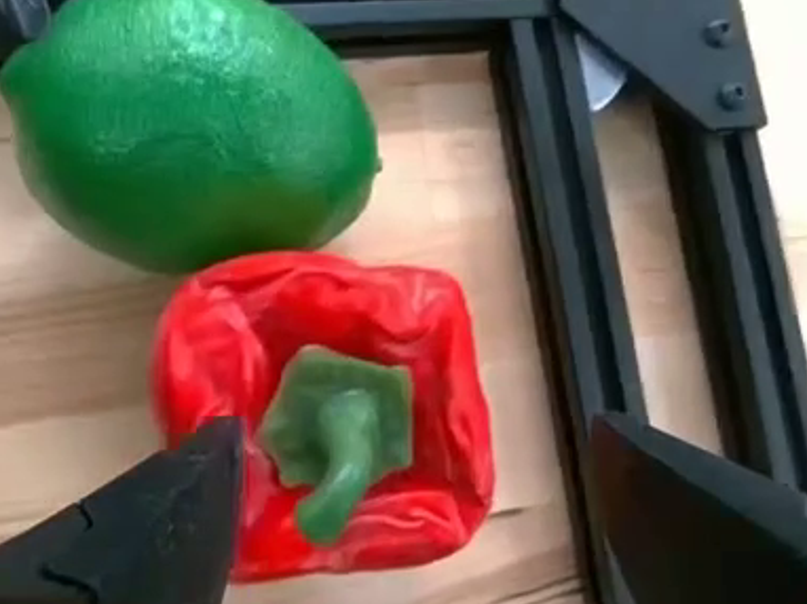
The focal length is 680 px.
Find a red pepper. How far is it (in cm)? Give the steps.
Location: (271, 303)
Endpoints: (306, 251), (337, 571)
Size in the image = √((337 − 306)² + (571 − 251)²) = 321 px
Real size ≈ 6.2 cm
Depth = focal length × real size ÷ size in the image = 680 × 6.2 ÷ 321 = 13.1 cm
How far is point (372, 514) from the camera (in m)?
0.130
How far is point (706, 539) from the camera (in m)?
0.076
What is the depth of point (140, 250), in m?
0.159
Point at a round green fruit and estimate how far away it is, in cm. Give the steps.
Location: (195, 136)
Endpoints: (17, 154), (355, 87)
Size in the image = √((355 − 17)² + (154 − 87)²) = 345 px
Real size ≈ 7.9 cm
Depth = focal length × real size ÷ size in the image = 680 × 7.9 ÷ 345 = 15.6 cm
